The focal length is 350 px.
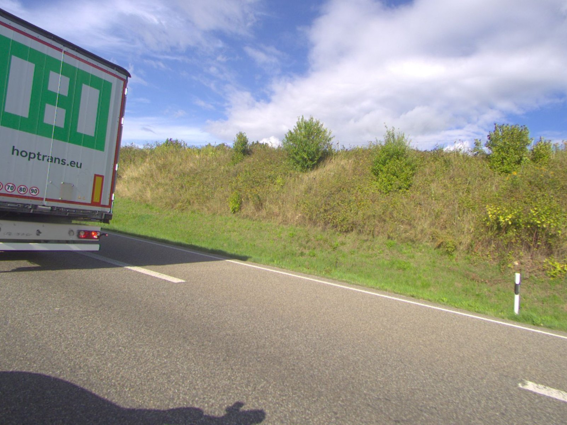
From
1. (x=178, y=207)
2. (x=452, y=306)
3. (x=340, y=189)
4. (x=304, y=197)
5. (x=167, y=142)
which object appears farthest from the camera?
(x=167, y=142)

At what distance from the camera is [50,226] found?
6.46 metres

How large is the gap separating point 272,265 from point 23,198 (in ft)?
24.6

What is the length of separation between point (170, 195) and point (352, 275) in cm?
1478

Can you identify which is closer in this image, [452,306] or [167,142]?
[452,306]

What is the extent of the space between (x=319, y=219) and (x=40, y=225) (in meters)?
12.2

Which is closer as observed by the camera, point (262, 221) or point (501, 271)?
point (501, 271)

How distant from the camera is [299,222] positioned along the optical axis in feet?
57.8

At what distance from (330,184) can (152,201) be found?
1257cm

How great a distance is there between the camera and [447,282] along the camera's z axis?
11.8 meters

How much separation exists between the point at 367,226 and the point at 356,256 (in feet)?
6.18

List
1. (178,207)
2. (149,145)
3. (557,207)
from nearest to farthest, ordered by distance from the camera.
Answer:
(557,207)
(178,207)
(149,145)

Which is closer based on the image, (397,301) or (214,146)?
(397,301)

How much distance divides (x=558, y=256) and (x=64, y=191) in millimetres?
15030

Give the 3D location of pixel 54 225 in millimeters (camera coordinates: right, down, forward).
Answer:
(-4206, 240, 6494)

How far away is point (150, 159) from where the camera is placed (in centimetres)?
3298

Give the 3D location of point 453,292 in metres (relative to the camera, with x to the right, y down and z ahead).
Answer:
(5.58, 2.53, 11.28)

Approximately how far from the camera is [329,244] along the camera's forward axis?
50.8ft

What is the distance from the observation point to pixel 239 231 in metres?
18.1

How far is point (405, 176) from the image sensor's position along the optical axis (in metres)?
17.7

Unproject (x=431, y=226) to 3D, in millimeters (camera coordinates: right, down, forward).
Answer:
(6433, 582, 15087)

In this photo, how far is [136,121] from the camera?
735cm

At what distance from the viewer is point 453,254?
43.2ft
